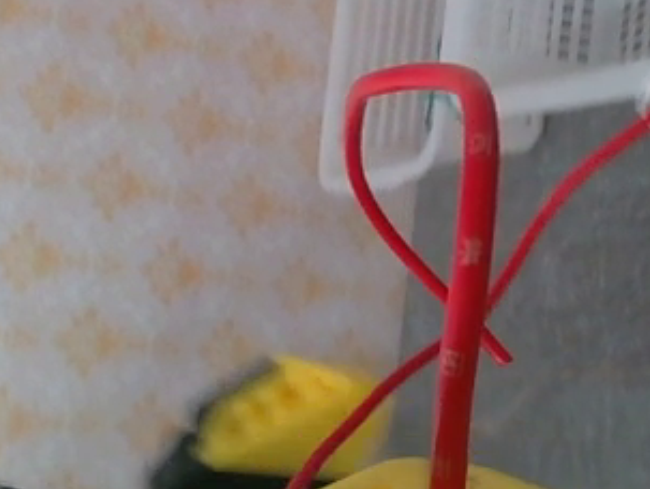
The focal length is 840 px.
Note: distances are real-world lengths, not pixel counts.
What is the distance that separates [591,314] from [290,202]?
0.38 meters

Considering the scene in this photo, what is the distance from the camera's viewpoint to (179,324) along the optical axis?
815mm

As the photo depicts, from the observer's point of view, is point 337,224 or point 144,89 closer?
point 144,89

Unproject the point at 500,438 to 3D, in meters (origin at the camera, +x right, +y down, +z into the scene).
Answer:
(0.133, 0.146, 0.628)

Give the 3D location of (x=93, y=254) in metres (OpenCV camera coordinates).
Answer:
(-0.205, 0.007, 0.792)

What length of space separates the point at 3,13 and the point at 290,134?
10.83 inches

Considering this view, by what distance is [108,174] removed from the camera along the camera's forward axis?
0.80m

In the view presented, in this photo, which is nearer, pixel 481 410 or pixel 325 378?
pixel 325 378

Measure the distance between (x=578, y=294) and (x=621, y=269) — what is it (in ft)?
0.16

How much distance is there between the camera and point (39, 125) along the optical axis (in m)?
0.78

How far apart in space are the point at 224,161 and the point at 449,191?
222 mm

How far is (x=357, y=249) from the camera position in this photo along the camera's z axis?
34.10 inches

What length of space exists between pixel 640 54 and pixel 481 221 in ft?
1.57

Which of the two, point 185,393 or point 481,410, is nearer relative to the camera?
point 481,410

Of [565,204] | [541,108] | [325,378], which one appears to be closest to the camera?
[325,378]

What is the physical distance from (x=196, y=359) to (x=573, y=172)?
41.5 cm

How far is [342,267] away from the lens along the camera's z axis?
0.86 metres

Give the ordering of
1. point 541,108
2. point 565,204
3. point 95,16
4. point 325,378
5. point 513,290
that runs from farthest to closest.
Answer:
point 95,16
point 513,290
point 565,204
point 541,108
point 325,378

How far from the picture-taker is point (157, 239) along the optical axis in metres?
0.81

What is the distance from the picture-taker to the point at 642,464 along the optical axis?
18.61 inches

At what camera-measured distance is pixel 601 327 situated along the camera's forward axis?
0.52 m

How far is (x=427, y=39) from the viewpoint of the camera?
31.28 inches

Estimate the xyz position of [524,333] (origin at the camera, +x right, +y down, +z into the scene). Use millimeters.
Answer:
(147, 66, 610)
